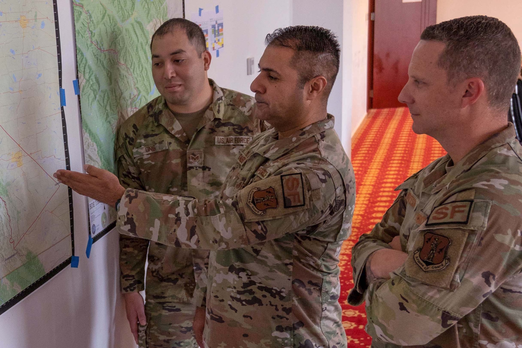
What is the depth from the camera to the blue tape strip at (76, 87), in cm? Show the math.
Opposite edges: (75, 79), (77, 95)
True size across the line of sight ≈ 5.1 cm
Size in pixels = sqrt((77 - 75)^2 + (95 - 79)^2) = 16 px
Focal length ≈ 480 px
Distance from the camera = focal length * true size / size in pixels = 480 * 5.1 / 16 = 153.0 cm
